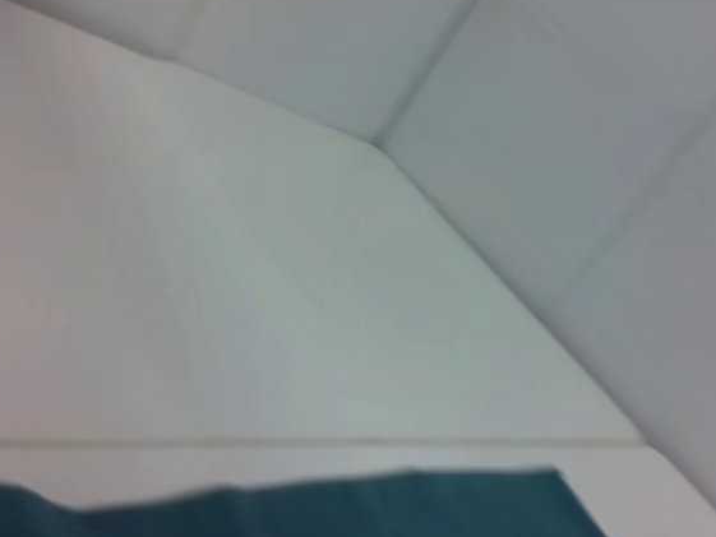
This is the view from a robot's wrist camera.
checking depth order, the surface at column 204, row 504 or the surface at column 661, row 223 nearer the camera?
surface at column 204, row 504

checking depth order, the surface at column 638, row 42 or the surface at column 189, row 365 nearer the camera?
surface at column 189, row 365

Distance of the surface at column 449, row 121 from the lens, in cm? Just the number.
114.3

does the camera sit more than 170 cm from the surface at column 557, row 180
Reply YES or NO.
NO

Say the depth of the surface at column 485, row 527. I need it in cm. Just the number.
53.4

How distant is the surface at column 557, row 180 from the surface at column 638, row 42, in cm? Just the number.
18.8

Please give distance of the surface at column 449, row 121 from the surface at column 189, row 365. I need it in cm. Just the number.
75.5

